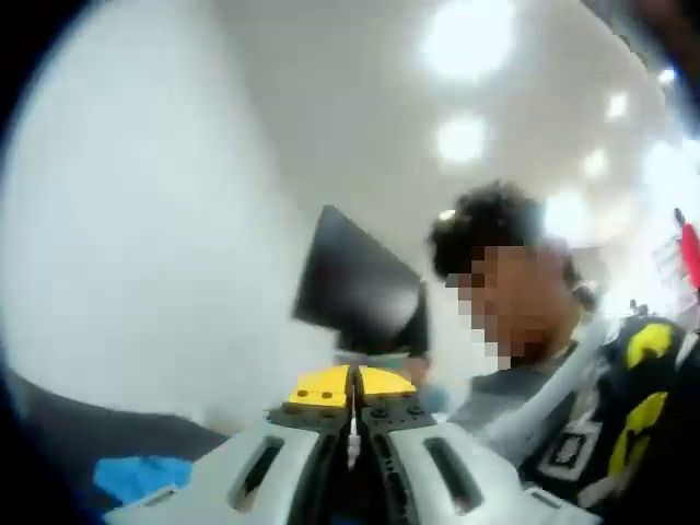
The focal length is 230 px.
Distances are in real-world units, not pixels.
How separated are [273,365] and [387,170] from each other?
1.514 m

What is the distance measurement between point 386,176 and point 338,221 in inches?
43.14

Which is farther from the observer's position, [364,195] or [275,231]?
[364,195]

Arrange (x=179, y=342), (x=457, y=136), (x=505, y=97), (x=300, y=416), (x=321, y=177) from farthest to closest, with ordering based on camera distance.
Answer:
(x=321, y=177) > (x=457, y=136) > (x=505, y=97) > (x=179, y=342) > (x=300, y=416)

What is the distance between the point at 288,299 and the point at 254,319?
380mm

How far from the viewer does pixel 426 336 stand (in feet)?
3.251

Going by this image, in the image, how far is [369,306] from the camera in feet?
2.672

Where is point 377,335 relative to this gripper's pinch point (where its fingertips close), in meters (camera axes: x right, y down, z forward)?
(0.088, 0.218, 0.718)

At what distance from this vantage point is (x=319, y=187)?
182.0 cm

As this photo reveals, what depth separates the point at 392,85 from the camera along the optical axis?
1.009m

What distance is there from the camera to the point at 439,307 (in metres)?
2.156

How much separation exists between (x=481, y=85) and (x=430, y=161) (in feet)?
2.248

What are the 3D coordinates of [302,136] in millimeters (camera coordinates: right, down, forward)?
(-357, -863, 1370)

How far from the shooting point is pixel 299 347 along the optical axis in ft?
4.932

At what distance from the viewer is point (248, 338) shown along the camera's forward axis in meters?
1.019

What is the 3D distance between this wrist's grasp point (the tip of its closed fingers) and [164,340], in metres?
0.784

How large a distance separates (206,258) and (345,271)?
0.586 m

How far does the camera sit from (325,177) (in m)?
1.713

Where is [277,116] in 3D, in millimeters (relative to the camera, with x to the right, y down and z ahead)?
(-509, -961, 1228)

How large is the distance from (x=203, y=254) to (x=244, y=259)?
0.898ft

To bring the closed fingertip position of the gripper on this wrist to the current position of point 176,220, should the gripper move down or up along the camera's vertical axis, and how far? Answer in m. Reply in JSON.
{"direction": "up", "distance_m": 0.209}

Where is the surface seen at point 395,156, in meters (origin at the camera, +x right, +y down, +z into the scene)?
(0.280, -0.746, 1.481)

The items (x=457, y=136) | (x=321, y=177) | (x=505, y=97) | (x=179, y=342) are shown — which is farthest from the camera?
(x=321, y=177)

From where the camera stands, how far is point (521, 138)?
44.06 inches

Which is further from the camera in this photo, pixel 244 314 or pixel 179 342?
pixel 244 314

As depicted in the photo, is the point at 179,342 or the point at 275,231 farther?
the point at 275,231

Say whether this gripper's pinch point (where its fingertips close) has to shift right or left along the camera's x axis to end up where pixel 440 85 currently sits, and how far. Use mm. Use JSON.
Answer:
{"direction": "right", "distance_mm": 485}
